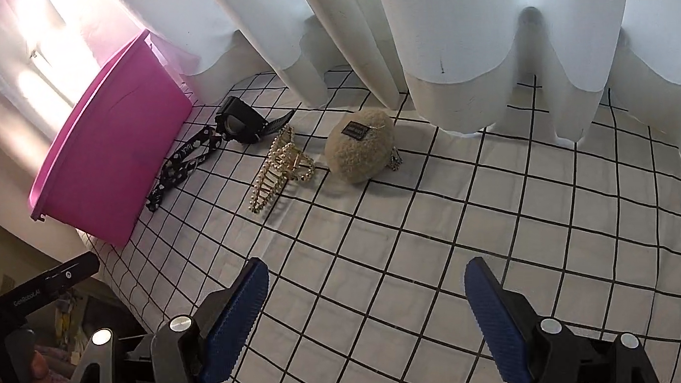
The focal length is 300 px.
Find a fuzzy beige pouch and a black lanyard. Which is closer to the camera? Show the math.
Fuzzy beige pouch: pixel (360, 146), depth ≈ 26.3 cm
Black lanyard: pixel (184, 163), depth ≈ 41.0 cm
Depths: 26.3 < 41.0
Closer: fuzzy beige pouch
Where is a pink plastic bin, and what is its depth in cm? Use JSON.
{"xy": [115, 150], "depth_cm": 34.0}
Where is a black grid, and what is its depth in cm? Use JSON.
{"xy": [513, 249], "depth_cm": 21.7}
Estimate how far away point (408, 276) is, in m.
0.235
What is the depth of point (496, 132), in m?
0.271
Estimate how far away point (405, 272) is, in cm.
23.7
